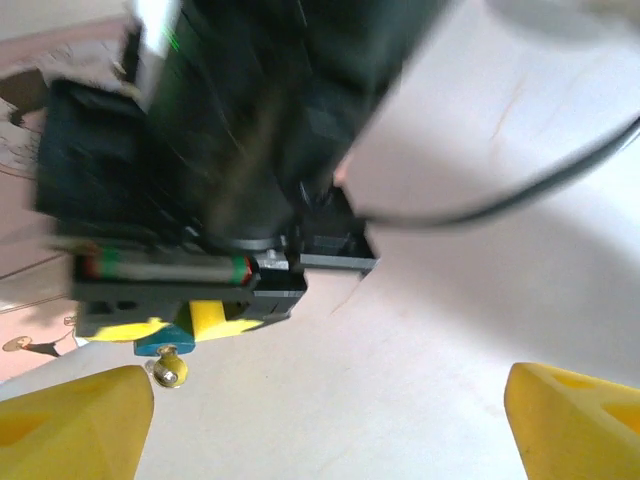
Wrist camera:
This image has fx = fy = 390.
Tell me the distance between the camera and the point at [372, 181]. It's about 31.5 cm away.
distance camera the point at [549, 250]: Estimated at 28.8 cm.
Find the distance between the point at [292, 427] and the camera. The point at [292, 427] sits about 21.5 cm away.
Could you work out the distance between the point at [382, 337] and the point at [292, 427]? About 7.5 cm apart.
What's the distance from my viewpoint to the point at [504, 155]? Roughly 33.9 cm.
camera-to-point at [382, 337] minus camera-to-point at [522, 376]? It's 16.1 cm deeper.
